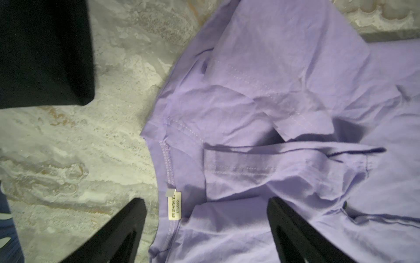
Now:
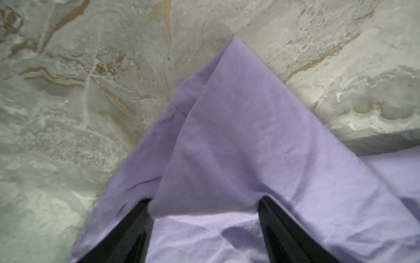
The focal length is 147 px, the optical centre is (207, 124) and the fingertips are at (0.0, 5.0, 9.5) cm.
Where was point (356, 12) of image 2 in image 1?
out of view
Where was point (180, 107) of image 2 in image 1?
out of view
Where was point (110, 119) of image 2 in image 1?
[187, 4]
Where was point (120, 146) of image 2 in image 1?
[191, 26]
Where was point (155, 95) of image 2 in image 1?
out of view
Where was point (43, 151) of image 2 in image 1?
[142, 26]
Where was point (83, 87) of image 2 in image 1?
out of view
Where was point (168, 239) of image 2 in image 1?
[217, 100]
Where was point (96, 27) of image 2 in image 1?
out of view
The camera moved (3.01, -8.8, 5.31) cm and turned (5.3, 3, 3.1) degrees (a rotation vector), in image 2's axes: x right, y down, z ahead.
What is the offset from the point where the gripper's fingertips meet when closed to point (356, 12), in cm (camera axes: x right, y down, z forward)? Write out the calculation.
Match in image 1: out of view, so can't triangulate
Depth by eye ≈ 9.4 cm
Right of the camera ≈ 9.7 cm
Down from the camera ≈ -6.7 cm
From the fingertips = (right, down, depth) − fingertips = (9.7, -6.7, 9.4) − (0.0, 5.0, 9.5) = (9.7, -11.7, -0.1) cm
Between the fingers? no
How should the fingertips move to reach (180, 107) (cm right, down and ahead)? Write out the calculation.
Match in image 1: out of view, so can't triangulate
Depth by eye ≈ 9.4 cm
Right of the camera = (x − centre x) × depth / focal length = (180 − 207) × 9.4 / 147 = -1.7 cm
Down from the camera = (y − centre y) × depth / focal length = (107 − 124) × 9.4 / 147 = -1.1 cm
From the fingertips = (right, down, depth) − fingertips = (-1.7, -1.1, 9.4) − (0.0, 5.0, 9.5) = (-1.7, -6.1, -0.1) cm
Between the fingers? no
